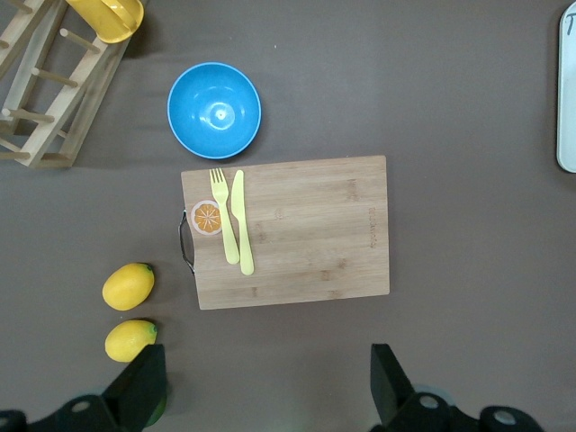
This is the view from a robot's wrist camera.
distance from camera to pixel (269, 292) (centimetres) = 59.0
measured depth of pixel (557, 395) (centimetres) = 65.9
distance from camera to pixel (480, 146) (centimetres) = 57.1
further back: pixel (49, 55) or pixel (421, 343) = pixel (421, 343)
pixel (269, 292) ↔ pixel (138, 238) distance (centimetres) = 23.7
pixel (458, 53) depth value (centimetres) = 54.4
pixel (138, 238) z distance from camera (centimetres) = 57.9
